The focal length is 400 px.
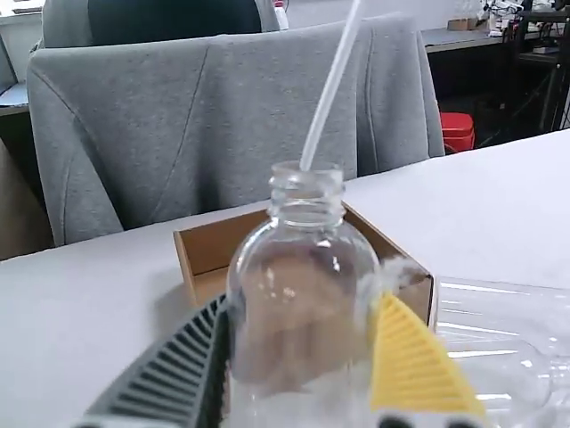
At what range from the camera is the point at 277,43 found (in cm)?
43.5

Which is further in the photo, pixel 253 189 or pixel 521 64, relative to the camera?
pixel 521 64

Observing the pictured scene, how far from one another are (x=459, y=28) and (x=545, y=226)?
6.571ft

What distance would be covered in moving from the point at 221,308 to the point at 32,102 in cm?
41.7

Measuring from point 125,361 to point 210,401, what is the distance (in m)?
0.241

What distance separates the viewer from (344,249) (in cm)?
10.6

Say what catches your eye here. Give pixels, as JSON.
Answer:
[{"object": "clear upright bottle", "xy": [302, 295]}]

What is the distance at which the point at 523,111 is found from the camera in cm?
187.7

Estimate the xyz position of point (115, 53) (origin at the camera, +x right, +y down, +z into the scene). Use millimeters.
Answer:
(-173, -163, 408)

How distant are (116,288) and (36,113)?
207mm

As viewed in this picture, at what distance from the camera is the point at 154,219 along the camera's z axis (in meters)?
0.498

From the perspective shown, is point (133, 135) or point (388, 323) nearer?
point (388, 323)

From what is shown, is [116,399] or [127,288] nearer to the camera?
[116,399]

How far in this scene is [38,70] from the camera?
409 millimetres

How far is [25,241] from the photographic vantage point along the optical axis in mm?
1181

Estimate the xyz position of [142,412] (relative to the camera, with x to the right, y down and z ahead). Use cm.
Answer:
(-2.7, 3.8, 7.8)

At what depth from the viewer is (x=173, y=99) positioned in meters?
0.434

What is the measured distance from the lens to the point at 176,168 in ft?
1.549
